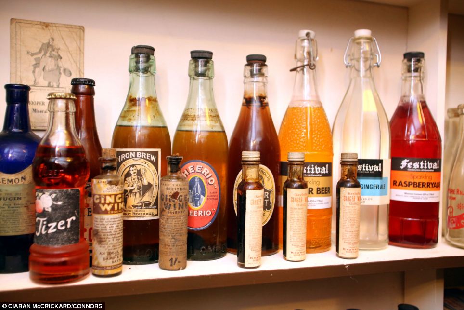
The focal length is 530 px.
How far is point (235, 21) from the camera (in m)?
0.83
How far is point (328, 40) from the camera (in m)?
0.88
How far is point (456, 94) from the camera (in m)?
0.94
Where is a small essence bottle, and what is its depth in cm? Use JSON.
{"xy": [348, 208], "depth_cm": 70.3}
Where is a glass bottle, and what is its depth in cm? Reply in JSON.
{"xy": [309, 141], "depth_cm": 76.3}
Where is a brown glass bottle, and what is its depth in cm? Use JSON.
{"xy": [140, 159], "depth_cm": 67.6}
